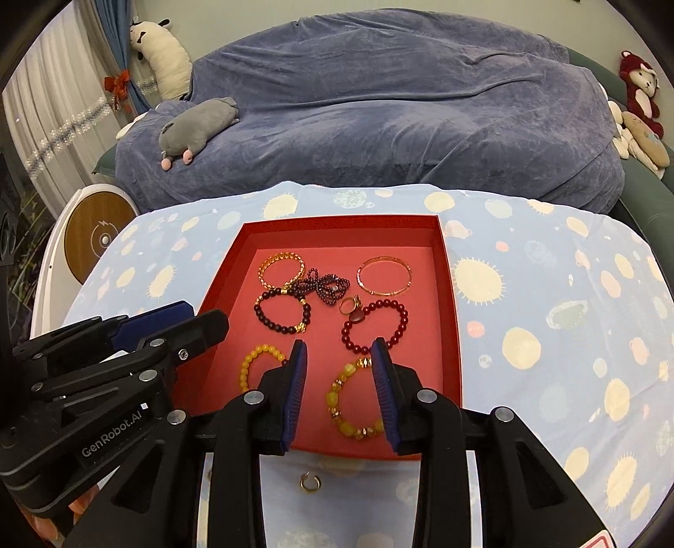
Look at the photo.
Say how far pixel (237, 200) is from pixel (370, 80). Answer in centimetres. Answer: 87.4 centimetres.
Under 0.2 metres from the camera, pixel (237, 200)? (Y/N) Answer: N.
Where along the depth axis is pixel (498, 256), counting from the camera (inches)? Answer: 11.1 inches.
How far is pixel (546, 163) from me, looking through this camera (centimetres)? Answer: 58.7 centimetres.
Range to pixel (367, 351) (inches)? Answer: 9.2 inches.
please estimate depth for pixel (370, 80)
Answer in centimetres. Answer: 86.0 centimetres.
